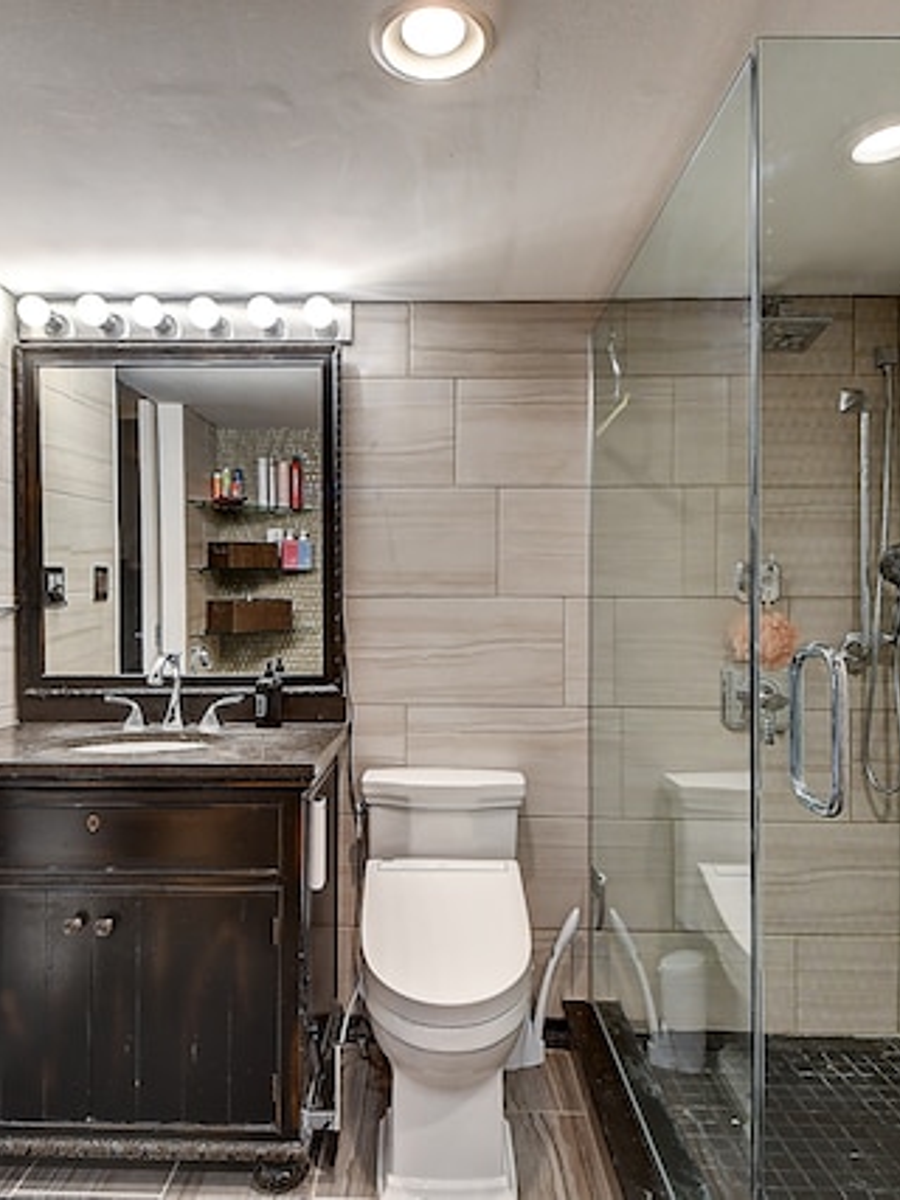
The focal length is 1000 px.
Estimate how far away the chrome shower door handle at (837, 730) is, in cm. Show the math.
Edges: (819, 642), (817, 816)
Real size ≈ 28.3 cm
Size in the image = √((819 − 817)² + (816 − 642)²) = 174 px
Distance from the camera = focal length × real size ÷ size in the image = 1000 × 28.3 ÷ 174 = 162.6 cm
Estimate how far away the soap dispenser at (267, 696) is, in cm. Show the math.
Edges: (270, 658), (267, 727)
Real size ≈ 18.9 cm
Size in the image = √((270 − 267)² + (727 − 658)²) = 69 px
Distance from the camera = focal length × real size ÷ size in the image = 1000 × 18.9 ÷ 69 = 273.9 cm
